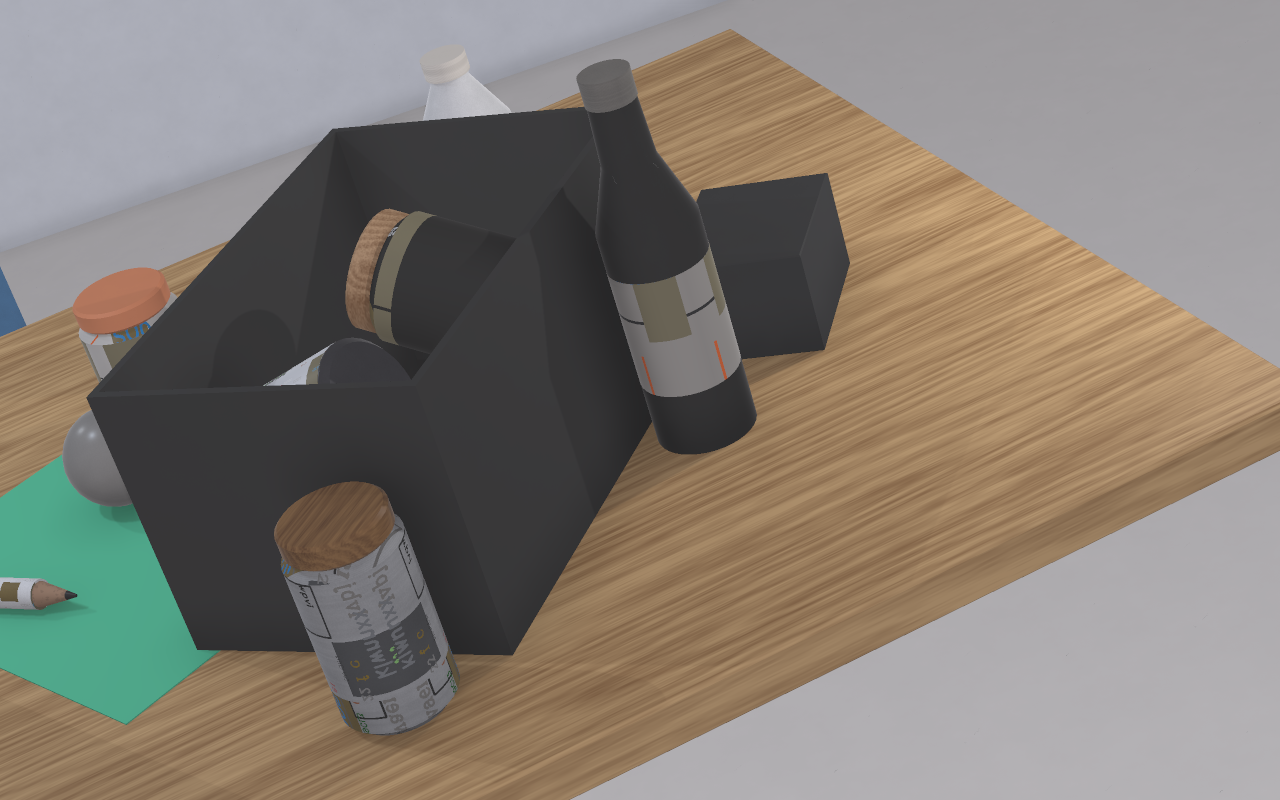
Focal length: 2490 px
Q: What is the depth value of the bottle at [663, 276] in m? Answer in JSON.
A: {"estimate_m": 1.37}
Q: Checking: how far is the jar at [366, 608] from my camera right now in m? Answer in JSON.
A: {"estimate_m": 1.23}
Q: How far is pixel [149, 305] from me, looking through this camera in m? Answer in JSON.
A: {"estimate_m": 1.58}
Q: Which one is less deep in the scene, pixel [185, 279] or the box at [777, 261]? Answer in JSON.
A: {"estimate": "box at [777, 261]"}
Q: The jar at [366, 608] and the box at [777, 261]: distance in m? Answer in JSON.
A: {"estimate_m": 0.37}
Q: I want to know how far pixel [591, 251] is from the camera. In m, please. Answer in JSON.
A: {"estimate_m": 1.41}
